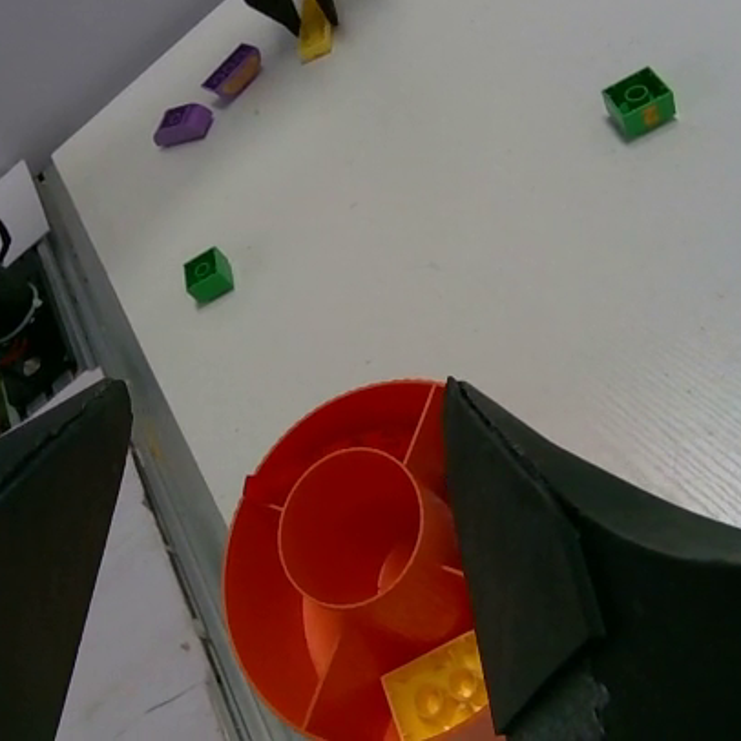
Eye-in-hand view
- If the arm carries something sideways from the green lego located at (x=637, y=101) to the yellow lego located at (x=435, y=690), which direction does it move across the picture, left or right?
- left
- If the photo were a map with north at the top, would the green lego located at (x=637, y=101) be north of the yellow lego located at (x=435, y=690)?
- yes
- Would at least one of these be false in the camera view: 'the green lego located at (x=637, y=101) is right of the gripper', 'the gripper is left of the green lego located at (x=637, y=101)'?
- no
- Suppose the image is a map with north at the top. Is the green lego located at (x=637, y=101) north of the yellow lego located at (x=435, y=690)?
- yes
